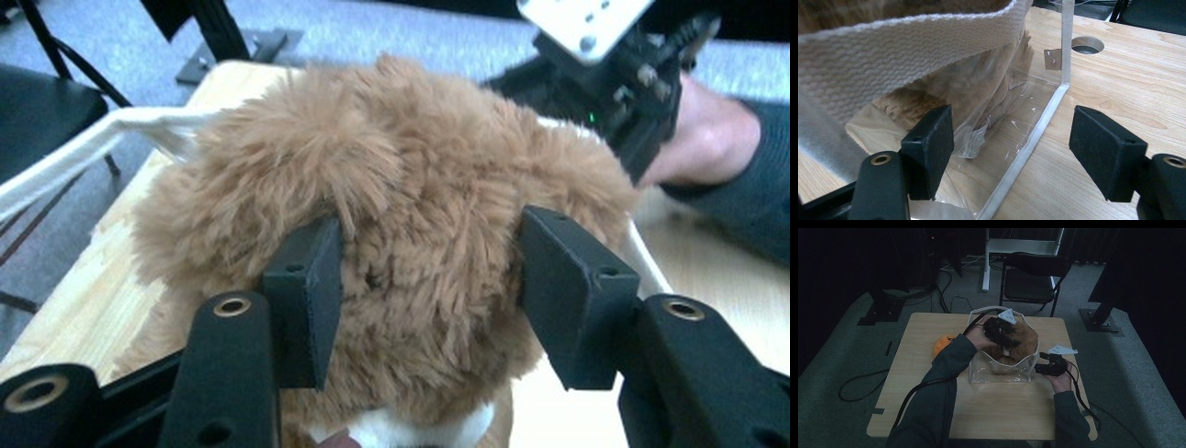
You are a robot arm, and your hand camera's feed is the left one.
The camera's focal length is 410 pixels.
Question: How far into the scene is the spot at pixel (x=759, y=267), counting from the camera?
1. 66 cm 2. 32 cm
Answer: 2.

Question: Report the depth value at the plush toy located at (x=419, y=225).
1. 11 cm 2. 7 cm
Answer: 1.

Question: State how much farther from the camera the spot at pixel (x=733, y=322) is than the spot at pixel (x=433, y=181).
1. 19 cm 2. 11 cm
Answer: 1.

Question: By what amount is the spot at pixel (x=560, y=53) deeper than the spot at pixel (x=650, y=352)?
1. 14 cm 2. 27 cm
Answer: 1.

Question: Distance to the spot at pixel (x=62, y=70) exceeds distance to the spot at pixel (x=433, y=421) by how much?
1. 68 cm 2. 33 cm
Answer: 1.

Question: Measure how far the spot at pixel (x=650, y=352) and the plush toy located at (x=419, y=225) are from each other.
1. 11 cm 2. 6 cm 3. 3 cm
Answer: 2.

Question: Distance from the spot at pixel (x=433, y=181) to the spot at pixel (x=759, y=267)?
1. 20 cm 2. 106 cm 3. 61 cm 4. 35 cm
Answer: 4.

